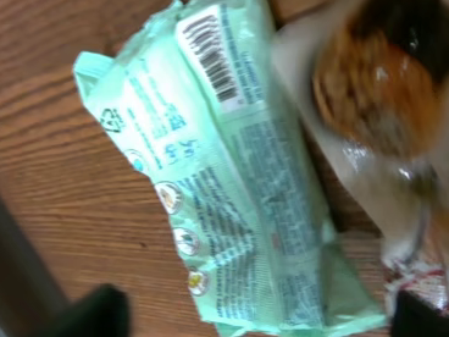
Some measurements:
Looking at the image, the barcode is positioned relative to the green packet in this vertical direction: up.
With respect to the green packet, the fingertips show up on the right side of the frame.
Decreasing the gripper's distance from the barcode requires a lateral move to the left.
